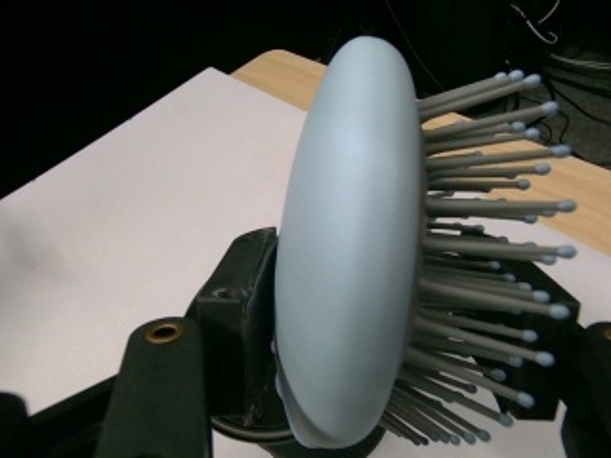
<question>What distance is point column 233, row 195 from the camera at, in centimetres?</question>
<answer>38.2 cm</answer>
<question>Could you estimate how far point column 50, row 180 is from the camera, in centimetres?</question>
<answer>46.1 cm</answer>
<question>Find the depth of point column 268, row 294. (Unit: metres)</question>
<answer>0.085 m</answer>
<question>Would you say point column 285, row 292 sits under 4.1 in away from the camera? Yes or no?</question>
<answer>Yes</answer>
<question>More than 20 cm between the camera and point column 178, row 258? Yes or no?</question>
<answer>Yes</answer>
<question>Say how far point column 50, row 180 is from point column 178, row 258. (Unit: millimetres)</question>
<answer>217 mm</answer>
